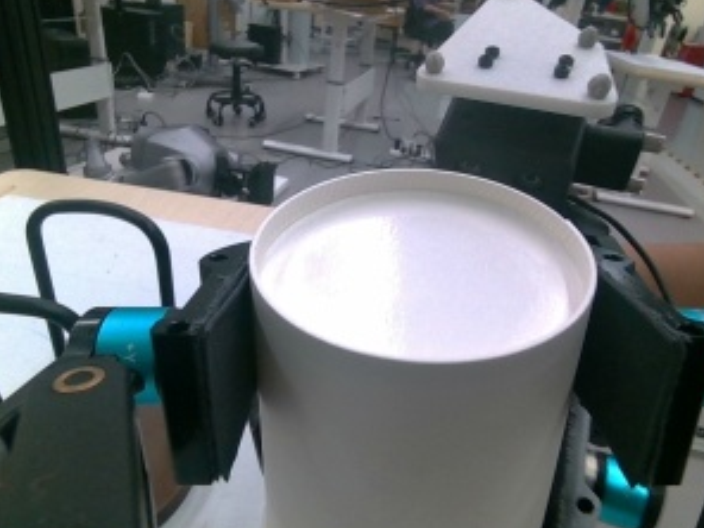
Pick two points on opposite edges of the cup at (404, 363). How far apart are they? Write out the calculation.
Actual size: about 5.1 cm
Edges: (260, 363), (574, 363)
Apparent size = 574 - 260 = 314 px
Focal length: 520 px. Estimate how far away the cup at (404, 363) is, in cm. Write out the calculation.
Distance = focal length * actual size / apparent size = 520 * 5.1 / 314 = 8.4 cm
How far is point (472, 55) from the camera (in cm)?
15.0
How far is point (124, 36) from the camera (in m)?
3.473
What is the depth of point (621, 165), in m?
0.152
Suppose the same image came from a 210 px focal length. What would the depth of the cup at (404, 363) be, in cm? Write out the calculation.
Distance = focal length * actual size / apparent size = 210 * 5.1 / 314 = 3.4 cm
